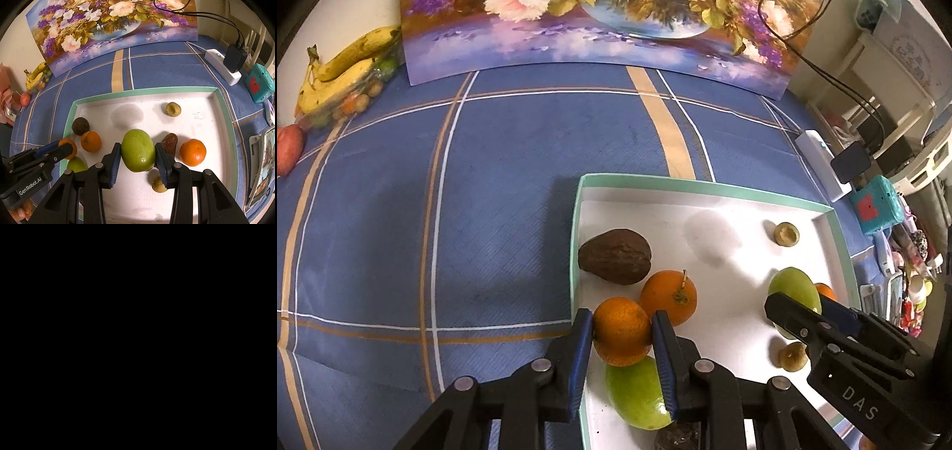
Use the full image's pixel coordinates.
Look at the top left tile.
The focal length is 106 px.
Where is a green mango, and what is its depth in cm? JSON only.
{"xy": [138, 150], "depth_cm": 9.5}
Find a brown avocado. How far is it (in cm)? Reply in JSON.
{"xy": [80, 126], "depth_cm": 16.7}
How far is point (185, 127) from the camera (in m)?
0.158
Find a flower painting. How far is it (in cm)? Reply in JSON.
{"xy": [110, 29], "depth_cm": 23.2}
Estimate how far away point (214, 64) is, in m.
0.197
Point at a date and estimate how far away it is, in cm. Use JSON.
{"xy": [170, 143], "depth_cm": 13.3}
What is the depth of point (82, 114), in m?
0.208
